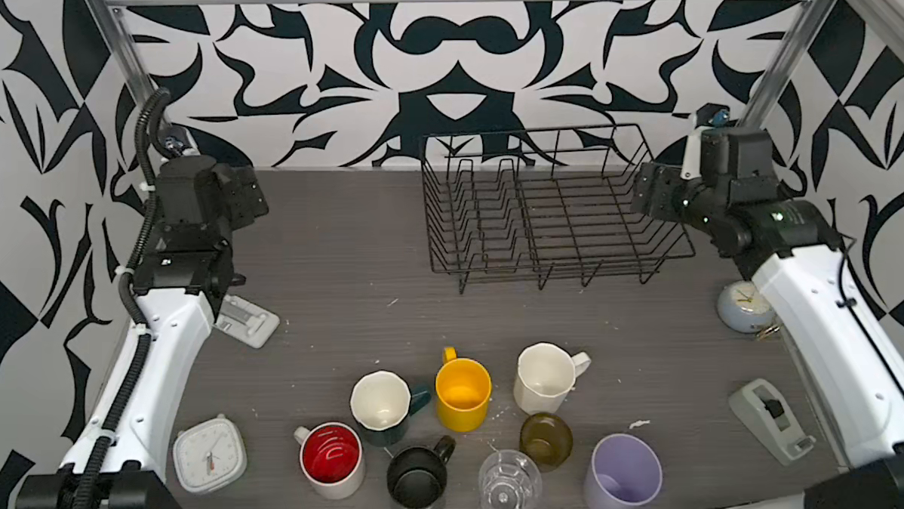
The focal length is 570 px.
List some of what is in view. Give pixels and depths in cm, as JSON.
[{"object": "yellow mug", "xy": [462, 389], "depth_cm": 90.2}, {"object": "square white clock", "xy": [222, 458], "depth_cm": 82.5}, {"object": "grey tape dispenser", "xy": [758, 402], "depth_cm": 86.4}, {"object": "clear glass cup", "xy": [511, 481], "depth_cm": 83.0}, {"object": "olive glass cup", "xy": [547, 439], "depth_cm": 85.9}, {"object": "black mug", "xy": [417, 477], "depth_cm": 82.7}]
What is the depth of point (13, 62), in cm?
78.0
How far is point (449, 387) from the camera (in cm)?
89.9
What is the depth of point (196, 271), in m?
0.56
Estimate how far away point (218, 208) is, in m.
0.62
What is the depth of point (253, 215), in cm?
74.3
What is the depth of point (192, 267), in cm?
56.3
